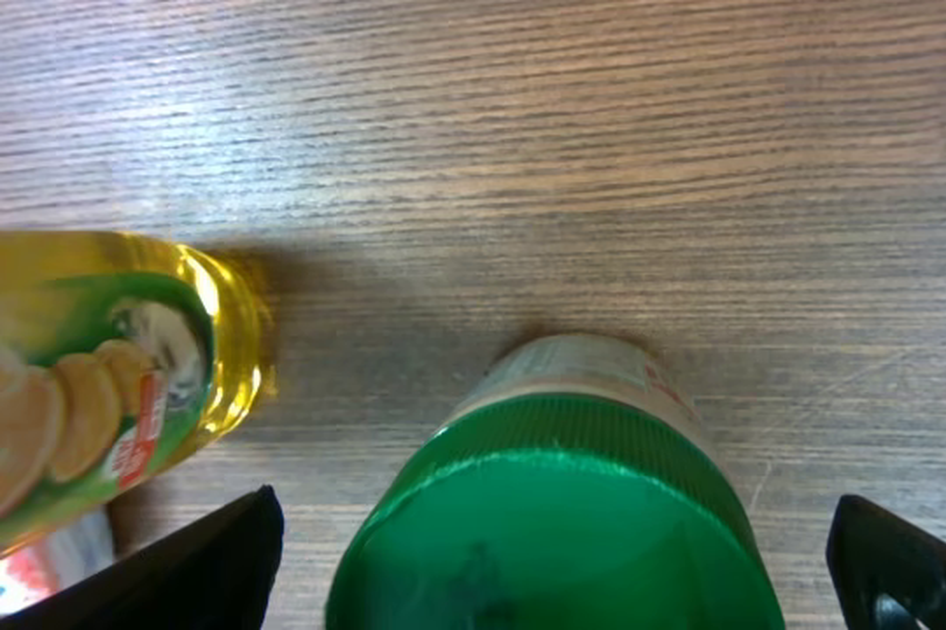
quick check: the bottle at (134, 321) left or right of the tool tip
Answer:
left
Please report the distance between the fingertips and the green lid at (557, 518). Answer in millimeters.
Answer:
22mm
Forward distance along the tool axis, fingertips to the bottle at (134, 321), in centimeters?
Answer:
3.9cm
